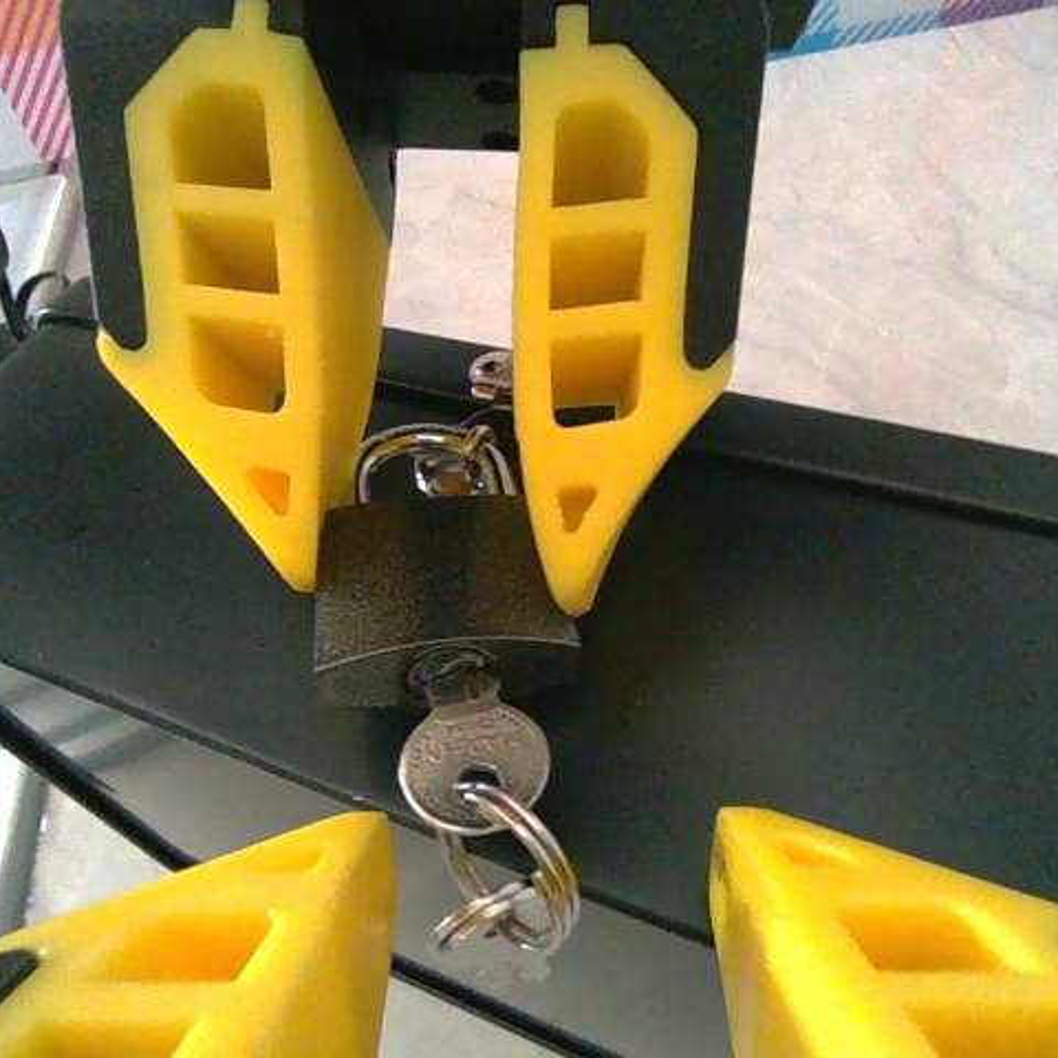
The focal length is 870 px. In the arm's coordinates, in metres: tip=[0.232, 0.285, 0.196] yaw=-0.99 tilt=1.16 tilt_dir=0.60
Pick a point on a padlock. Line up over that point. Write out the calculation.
Padlock: at (426, 578)
Spot straight below the gripper: (554, 882)
Error right in the image ≈ -0.014 m
Error up in the image ≈ 0.030 m
Image right, in the arm's axes = (cos(yaw), sin(yaw)) = (cos(-0.99), sin(-0.99)) = (0.549, -0.836)
Image up, in the arm's axes = (-sin(yaw), cos(yaw)) = (0.836, 0.549)
Move = error right · image right + error up · image up = -0.014 · (0.549, -0.836) + 0.030 · (0.836, 0.549) = (0.017, 0.028) m
Goal = tip + move = (0.232, 0.285) + (0.017, 0.028) = (0.249, 0.313) m
Distance to move = √(0.017² + 0.028²) = 0.033 m
Lined up to begin with (within 0.02 m)? 0.033 ≥ 0.02, so no
